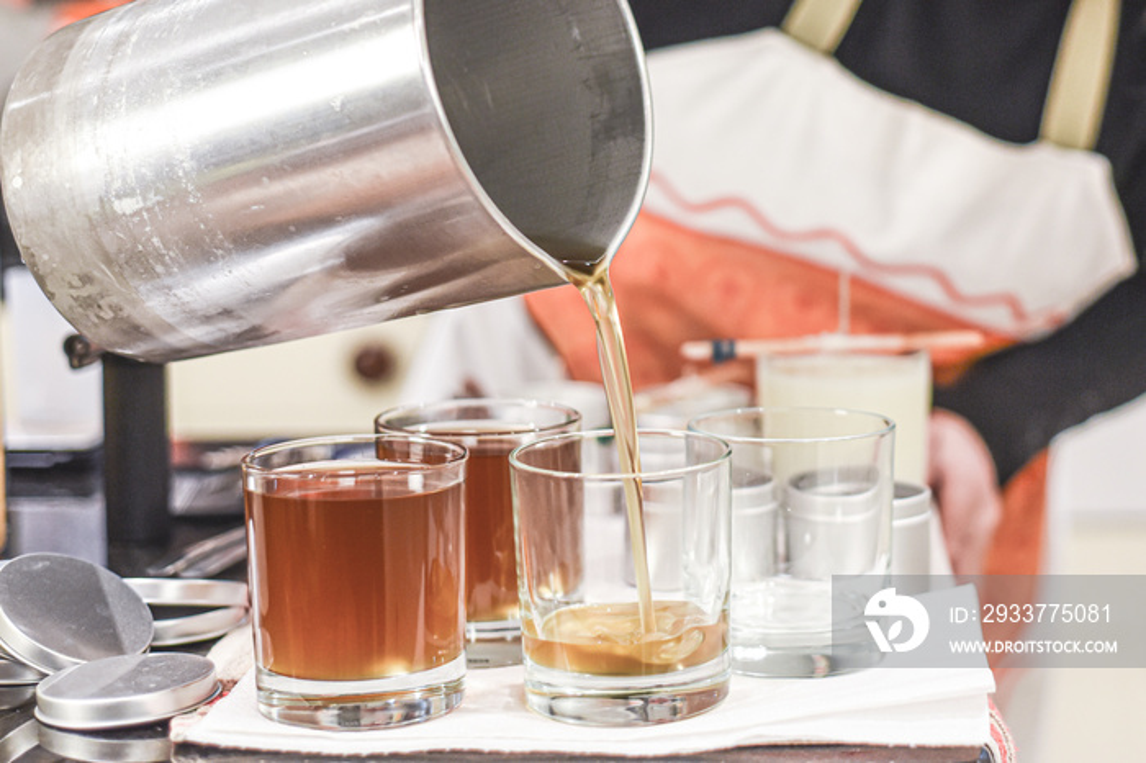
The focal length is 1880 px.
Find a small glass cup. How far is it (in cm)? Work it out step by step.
Position in the image: (601, 588)
Endpoints: (608, 431), (627, 722)
Apparent size = √((627 − 608)² + (722 − 431)²) = 292 px
Actual size ≈ 10.0 cm
Depth = focal length × actual size ÷ apparent size = 1880 × 10.0 ÷ 292 = 64.4 cm
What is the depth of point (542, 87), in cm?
72.4
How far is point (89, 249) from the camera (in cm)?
69.1
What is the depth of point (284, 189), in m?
0.646
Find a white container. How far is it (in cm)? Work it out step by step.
Position in the image: (858, 393)
Endpoints: (758, 361), (927, 416)
Apparent size = √((927 − 758)² + (416 − 361)²) = 178 px
Actual size ≈ 9.4 cm
Depth = focal length × actual size ÷ apparent size = 1880 × 9.4 ÷ 178 = 99.3 cm
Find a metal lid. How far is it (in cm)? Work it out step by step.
Position in the image: (125, 690)
Endpoints: (36, 704), (215, 678)
Apparent size = √((215 − 36)² + (704 − 678)²) = 181 px
Actual size ≈ 6.1 cm
Depth = focal length × actual size ÷ apparent size = 1880 × 6.1 ÷ 181 = 63.4 cm
